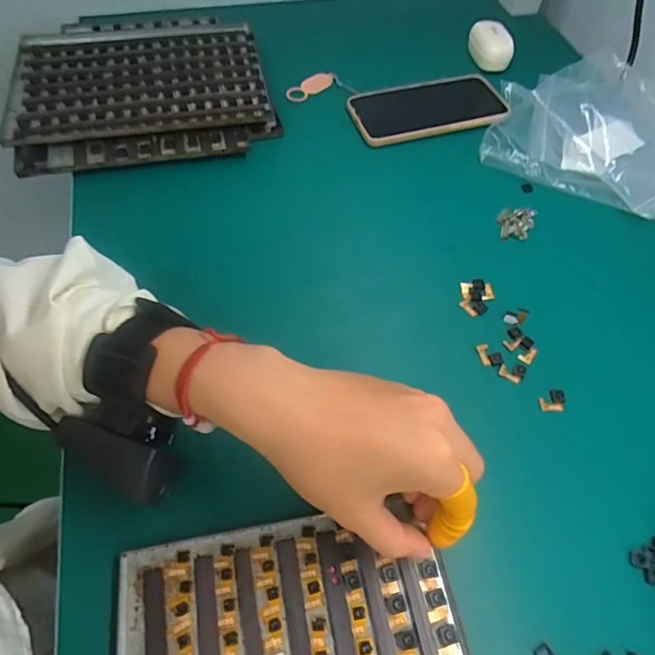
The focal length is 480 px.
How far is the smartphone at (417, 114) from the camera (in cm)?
49.9
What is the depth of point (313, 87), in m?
0.515
